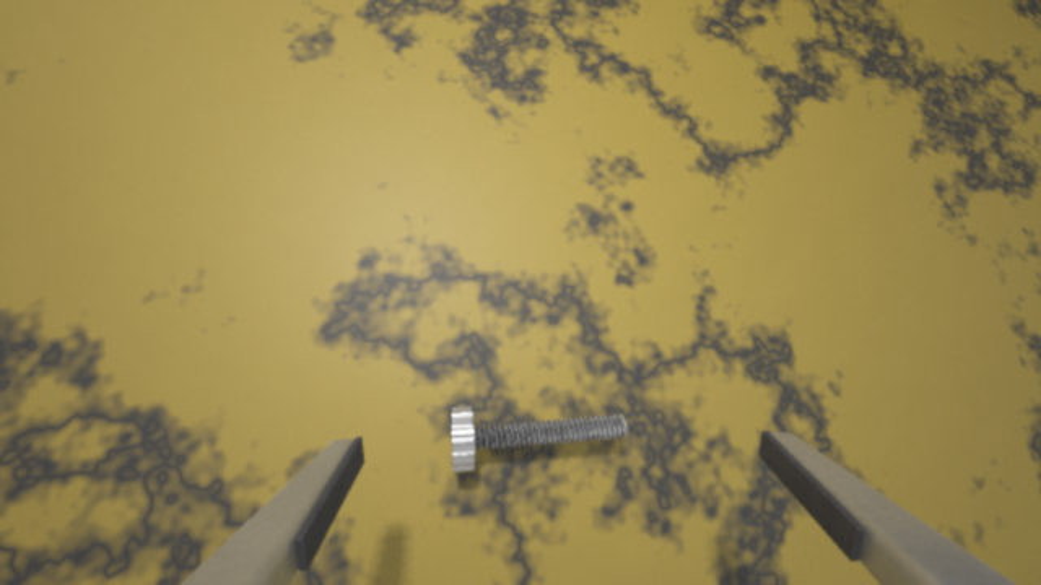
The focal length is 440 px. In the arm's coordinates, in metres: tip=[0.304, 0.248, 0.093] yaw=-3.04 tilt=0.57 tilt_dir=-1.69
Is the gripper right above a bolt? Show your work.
Bolt: at (526, 434)
Going straight down, the gripper lands at: (531, 441)
Gap right in the picture: about -0.002 m
Gap up in the picture: about 0.002 m
Picture right, in the arm's axes = (cos(yaw), sin(yaw)) = (cos(-3.04), sin(-3.04)) = (-0.995, -0.101)
Picture up, in the arm's axes = (-sin(yaw), cos(yaw)) = (0.101, -0.995)
Move = gap right * picture right + gap up * picture up = -0.002 * (-0.995, -0.101) + 0.002 * (0.101, -0.995) = (0.002, -0.002) m
Target = tip + move = (0.304, 0.248) + (0.002, -0.002) = (0.306, 0.246) m
Distance to move = sqrt(0.002^2 + (-0.002)^2) = 0.003 m
Lined up (within 0.02 m)? 0.003 < 0.02, so yes
